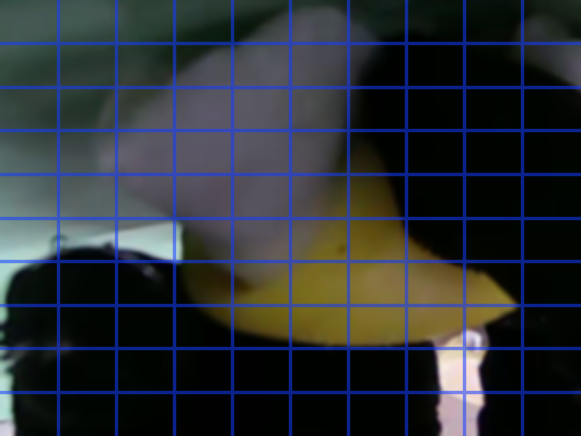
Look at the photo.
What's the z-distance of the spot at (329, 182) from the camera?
79 millimeters
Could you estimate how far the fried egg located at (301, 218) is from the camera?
78 millimeters
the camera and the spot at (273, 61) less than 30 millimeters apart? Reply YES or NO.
NO
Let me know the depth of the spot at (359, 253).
82 millimeters
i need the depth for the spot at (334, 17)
76 millimeters
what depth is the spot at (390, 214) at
81 millimeters
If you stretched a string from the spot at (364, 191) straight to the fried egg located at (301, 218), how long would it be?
8 millimeters
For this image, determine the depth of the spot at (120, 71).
81 millimeters
